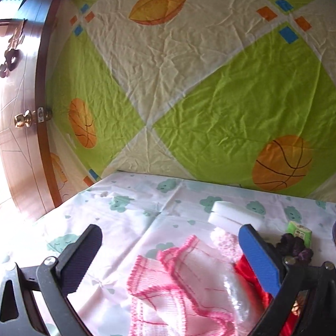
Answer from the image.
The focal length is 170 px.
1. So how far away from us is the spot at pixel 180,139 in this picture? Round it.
Depth: 36 centimeters.
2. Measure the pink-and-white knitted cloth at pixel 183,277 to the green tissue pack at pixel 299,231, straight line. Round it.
Close to 21 centimeters.
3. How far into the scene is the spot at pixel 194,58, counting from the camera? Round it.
28 centimeters, roughly.
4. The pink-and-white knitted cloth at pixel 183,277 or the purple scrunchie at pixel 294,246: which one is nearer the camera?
The pink-and-white knitted cloth sits closer.
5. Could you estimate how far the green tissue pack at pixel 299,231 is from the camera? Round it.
Looks like 18 centimeters.
